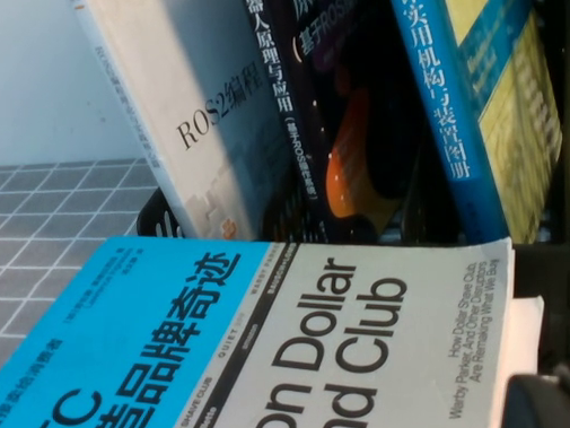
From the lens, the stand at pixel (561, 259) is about 32.7 cm away.
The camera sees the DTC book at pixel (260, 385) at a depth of 29.3 cm.
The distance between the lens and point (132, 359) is 32.0 cm.
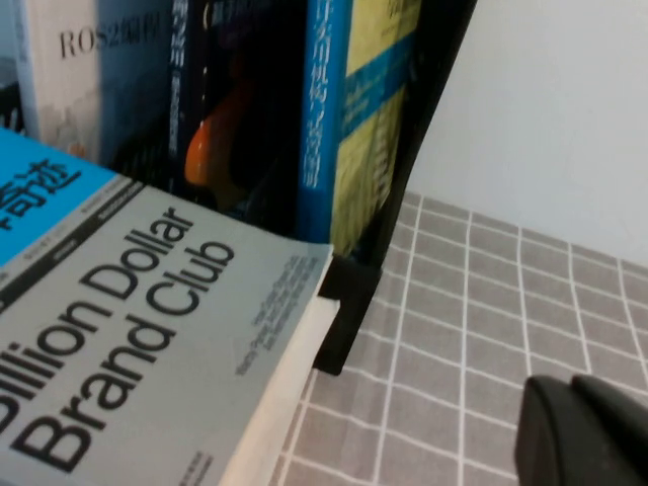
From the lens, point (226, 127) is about 43.5 cm away.
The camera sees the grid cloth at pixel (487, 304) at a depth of 49.7 cm.
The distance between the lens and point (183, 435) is 22.2 cm.
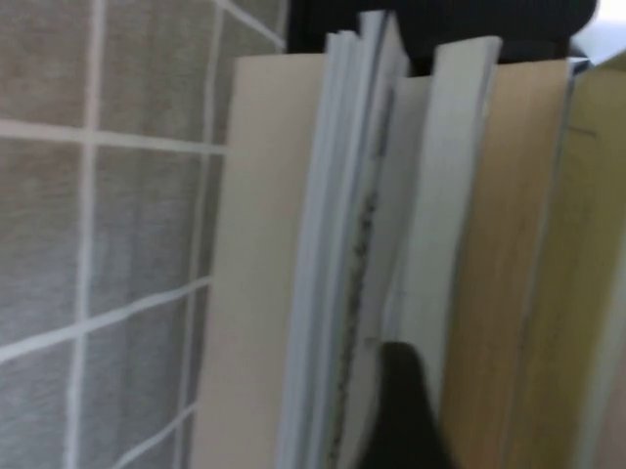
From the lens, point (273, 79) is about 18.9 cm away.
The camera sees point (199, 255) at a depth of 19.4 cm.
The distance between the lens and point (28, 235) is 13.1 cm.
